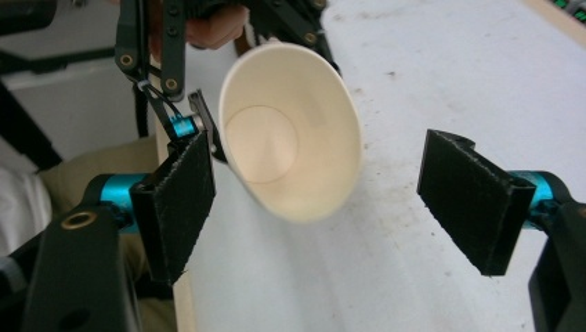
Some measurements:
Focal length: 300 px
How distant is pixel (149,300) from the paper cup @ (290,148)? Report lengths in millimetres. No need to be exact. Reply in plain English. It's about 297 mm.
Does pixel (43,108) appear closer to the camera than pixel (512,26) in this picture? Nope
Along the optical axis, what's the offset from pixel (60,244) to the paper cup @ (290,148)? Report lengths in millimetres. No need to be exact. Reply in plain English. That's about 112 mm.
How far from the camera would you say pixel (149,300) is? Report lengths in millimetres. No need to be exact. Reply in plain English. Estimated at 349 mm.
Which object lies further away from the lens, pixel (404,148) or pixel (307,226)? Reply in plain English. Pixel (404,148) is further away.
